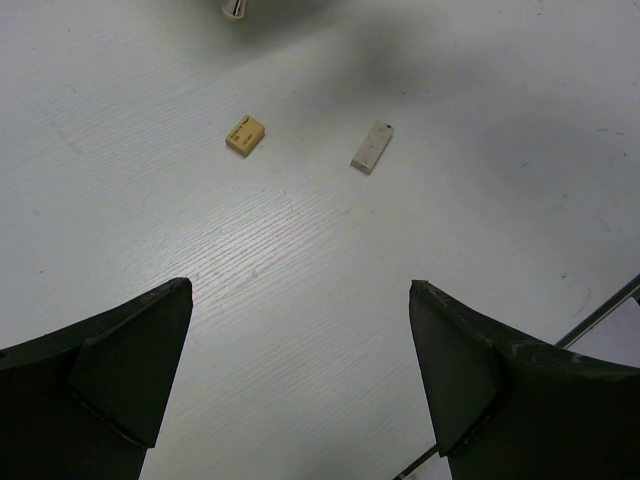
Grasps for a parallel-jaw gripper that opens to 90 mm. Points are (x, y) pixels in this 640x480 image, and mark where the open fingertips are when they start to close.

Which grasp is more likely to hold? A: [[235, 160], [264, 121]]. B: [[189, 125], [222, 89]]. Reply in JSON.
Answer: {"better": "A", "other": "misses"}

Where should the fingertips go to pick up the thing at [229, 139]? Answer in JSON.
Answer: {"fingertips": [[226, 124], [264, 151]]}

